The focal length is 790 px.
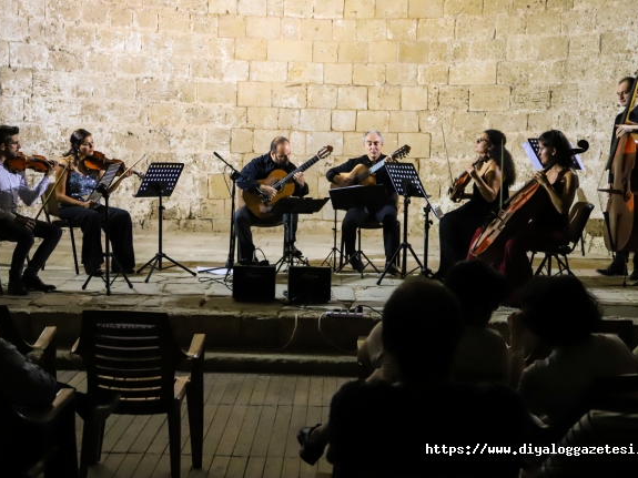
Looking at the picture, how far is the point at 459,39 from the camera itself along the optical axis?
9111mm

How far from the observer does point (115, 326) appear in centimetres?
305

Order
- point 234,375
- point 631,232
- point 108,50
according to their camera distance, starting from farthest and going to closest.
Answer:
1. point 108,50
2. point 631,232
3. point 234,375

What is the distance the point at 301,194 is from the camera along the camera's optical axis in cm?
692

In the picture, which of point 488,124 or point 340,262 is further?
point 488,124

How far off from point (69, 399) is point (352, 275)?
408cm

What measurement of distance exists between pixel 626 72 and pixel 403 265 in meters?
3.77

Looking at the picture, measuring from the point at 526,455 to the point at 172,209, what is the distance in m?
7.82

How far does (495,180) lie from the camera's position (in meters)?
5.88

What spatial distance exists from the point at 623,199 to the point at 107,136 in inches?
227

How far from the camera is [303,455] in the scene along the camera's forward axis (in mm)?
2105

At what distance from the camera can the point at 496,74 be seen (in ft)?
29.5

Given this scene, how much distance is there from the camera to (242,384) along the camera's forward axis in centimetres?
455

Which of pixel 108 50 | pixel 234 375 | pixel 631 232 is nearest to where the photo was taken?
pixel 234 375

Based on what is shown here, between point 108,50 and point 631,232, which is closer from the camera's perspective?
point 631,232

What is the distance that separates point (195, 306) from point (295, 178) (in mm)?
2060

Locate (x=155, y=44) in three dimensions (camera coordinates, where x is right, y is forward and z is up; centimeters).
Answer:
(-190, 914, 227)

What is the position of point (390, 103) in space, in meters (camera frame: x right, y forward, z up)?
(0.84, 9.32, 1.60)

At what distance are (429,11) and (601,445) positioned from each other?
26.2 feet

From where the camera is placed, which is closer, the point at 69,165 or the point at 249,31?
the point at 69,165

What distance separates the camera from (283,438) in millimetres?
3647

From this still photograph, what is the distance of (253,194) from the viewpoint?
6792mm

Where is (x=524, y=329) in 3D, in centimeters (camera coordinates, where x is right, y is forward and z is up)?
(77, 296, -34)
